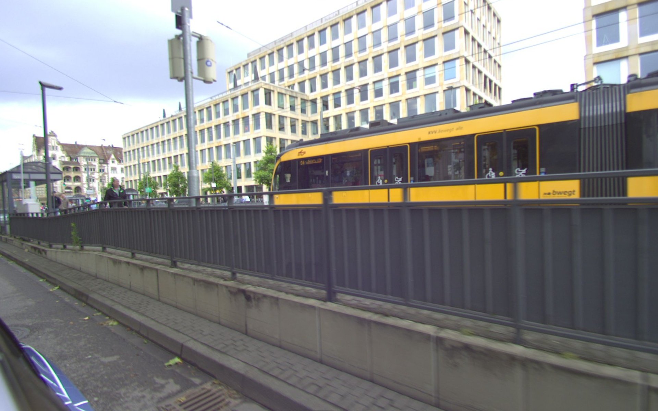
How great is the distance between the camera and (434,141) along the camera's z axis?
10351 mm

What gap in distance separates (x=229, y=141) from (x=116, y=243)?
184 ft

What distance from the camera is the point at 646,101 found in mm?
7274

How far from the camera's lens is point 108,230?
618cm

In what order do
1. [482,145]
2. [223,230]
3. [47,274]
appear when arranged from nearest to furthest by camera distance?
[223,230]
[47,274]
[482,145]

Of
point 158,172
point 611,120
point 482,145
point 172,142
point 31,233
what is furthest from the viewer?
point 158,172

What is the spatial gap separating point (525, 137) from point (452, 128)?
1.93m

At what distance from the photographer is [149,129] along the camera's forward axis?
7986cm

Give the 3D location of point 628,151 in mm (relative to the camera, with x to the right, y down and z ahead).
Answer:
(6739, -1137, 7577)

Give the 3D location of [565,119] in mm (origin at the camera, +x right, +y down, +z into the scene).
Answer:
(5783, -1974, 8194)

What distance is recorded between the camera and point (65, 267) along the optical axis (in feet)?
25.1

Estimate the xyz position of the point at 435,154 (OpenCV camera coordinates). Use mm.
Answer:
(3950, -1696, 12059)

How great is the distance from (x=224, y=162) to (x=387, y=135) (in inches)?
2124

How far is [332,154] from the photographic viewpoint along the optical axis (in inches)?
504

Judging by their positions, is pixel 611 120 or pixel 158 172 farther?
pixel 158 172

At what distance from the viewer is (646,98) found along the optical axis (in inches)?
288

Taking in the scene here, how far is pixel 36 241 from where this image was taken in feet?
33.6

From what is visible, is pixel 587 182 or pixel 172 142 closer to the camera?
pixel 587 182

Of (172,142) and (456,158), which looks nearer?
(456,158)

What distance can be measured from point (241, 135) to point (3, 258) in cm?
4891

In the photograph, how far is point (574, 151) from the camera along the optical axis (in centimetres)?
806

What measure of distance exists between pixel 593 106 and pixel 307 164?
9.01 m

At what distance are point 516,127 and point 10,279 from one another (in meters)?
12.2
